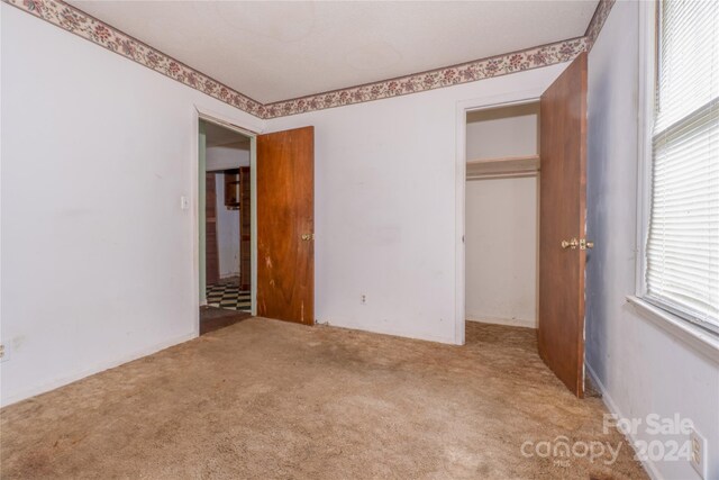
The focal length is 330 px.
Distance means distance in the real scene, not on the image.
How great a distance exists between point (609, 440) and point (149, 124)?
3576 mm

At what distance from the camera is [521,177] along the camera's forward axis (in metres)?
3.42

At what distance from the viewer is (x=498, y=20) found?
223 centimetres

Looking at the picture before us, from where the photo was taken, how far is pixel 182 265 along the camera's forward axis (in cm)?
289

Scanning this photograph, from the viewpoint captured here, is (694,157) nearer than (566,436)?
Yes

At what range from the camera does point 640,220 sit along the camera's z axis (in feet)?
4.82

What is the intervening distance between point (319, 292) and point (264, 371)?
4.25 feet

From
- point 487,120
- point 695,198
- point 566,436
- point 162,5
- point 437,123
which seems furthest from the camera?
point 487,120

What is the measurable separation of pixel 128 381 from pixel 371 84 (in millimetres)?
3126

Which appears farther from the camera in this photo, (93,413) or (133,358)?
(133,358)

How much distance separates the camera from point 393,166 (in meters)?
3.13

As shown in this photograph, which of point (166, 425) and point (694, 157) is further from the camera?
point (166, 425)

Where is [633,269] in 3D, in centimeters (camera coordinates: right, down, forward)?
(131, 14, 156)

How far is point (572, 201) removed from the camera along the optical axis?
77.4 inches

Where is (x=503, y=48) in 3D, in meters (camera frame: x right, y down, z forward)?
(1.15, -1.52, 2.59)

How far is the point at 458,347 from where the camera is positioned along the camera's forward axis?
2.79 m

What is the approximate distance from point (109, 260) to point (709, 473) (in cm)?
320

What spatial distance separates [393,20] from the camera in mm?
2221

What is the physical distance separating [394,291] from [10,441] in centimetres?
261

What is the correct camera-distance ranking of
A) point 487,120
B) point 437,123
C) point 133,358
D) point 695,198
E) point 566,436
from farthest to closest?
point 487,120
point 437,123
point 133,358
point 566,436
point 695,198

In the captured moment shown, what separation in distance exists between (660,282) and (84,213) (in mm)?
3233

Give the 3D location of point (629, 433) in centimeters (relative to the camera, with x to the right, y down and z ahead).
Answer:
(126, 90, 152)

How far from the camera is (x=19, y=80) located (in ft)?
6.23
